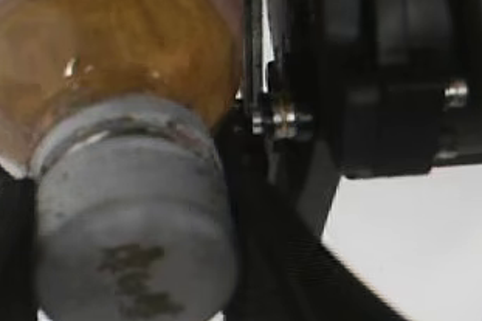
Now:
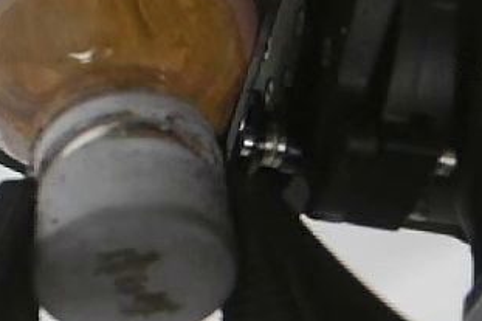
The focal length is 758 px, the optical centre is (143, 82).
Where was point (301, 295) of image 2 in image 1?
on the gripper
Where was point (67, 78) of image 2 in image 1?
[45, 98]
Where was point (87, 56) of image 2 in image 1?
[59, 73]
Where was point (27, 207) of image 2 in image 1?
on the gripper
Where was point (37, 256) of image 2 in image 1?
on the gripper
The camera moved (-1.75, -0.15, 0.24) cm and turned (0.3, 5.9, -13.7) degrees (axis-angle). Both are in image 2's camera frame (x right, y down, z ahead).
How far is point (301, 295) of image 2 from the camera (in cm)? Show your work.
Match in image 1: it moves with the camera, so can't triangulate
Depth by eye ≈ 8.5 cm
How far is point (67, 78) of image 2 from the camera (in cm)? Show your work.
Match in image 1: (45, 98)
Lens distortion: small
With the camera's turn undone = (45, 98) rotated by (-0.3, -5.9, 13.7) degrees = (-36, 69)
Parallax in x = -36 − 67 = -103 px
Pixels from centre = -36 − 143 = -179 px
Depth = (focal length × move right − pixels from centre × move ahead) ÷ parallax = (758 × (-1.75) − (-179) × 0.24) ÷ (-103) = (-1326.5 − (-42.96)) ÷ (-103) = -1283.54 ÷ (-103) = 12.5 cm
